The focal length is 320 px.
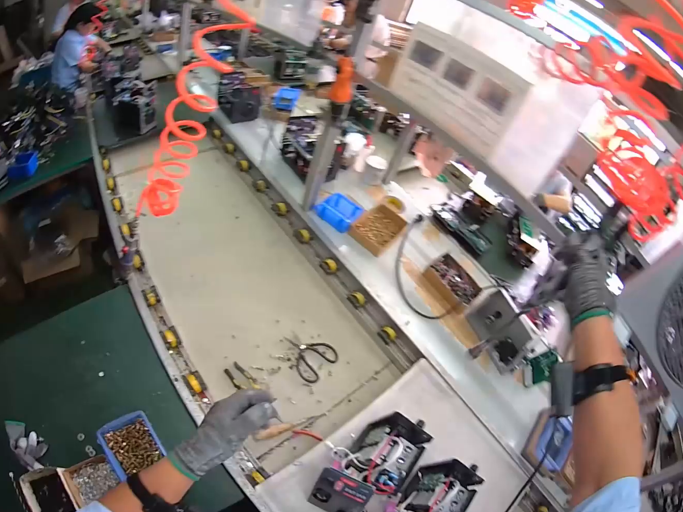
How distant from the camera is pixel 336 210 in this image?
43.56 inches

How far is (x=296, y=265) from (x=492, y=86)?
78.8 cm

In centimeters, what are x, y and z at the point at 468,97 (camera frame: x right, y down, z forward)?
(25.8, -31.5, 54.7)

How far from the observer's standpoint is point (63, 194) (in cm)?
142.6

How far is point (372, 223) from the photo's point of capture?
3.821 feet

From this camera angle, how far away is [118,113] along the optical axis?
1.191 meters

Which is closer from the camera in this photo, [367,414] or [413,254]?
[367,414]

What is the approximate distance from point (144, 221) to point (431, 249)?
1090mm

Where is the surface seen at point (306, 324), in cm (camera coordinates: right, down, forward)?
(-10.3, 20.5, 93.1)

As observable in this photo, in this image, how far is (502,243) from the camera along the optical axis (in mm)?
1372

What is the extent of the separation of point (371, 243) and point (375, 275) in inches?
4.61

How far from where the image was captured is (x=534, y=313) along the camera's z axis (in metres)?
1.239

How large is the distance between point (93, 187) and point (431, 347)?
2.061 meters

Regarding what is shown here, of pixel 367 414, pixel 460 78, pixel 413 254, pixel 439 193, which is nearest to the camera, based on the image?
pixel 460 78

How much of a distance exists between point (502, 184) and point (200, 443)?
0.688 m

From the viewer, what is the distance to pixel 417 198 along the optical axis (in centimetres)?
140.3

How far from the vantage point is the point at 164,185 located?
590 millimetres

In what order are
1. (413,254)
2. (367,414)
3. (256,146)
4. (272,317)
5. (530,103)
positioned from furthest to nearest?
(256,146) > (413,254) > (272,317) > (367,414) > (530,103)

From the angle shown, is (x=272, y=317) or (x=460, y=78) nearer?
(x=460, y=78)

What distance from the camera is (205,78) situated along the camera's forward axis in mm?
1502

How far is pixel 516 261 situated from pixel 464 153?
3.041 ft

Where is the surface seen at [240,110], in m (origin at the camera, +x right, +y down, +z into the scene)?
(-0.460, -0.671, 1.301)
